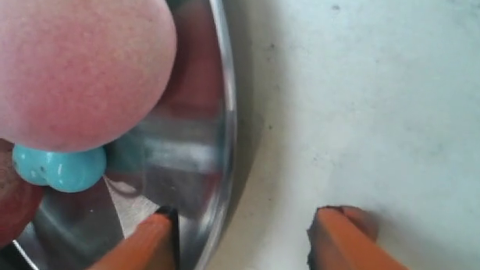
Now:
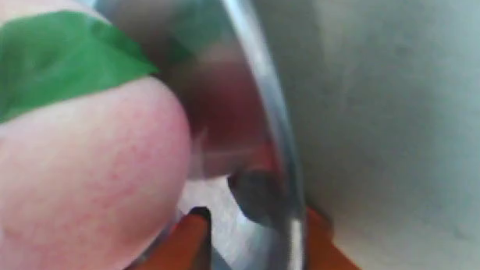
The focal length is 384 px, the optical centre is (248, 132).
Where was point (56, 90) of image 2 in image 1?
out of view
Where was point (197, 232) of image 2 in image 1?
on the gripper
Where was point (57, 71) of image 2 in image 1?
out of view
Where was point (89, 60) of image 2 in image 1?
out of view
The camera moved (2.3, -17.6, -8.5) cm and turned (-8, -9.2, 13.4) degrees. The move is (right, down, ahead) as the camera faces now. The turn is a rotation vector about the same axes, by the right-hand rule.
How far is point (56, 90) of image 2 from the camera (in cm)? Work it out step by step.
Same point in image 1: out of view, so can't triangulate
Estimated depth ≈ 7.3 cm
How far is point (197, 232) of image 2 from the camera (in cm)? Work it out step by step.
Same point in image 1: it moves with the camera, so can't triangulate
Estimated depth ≈ 9.8 cm
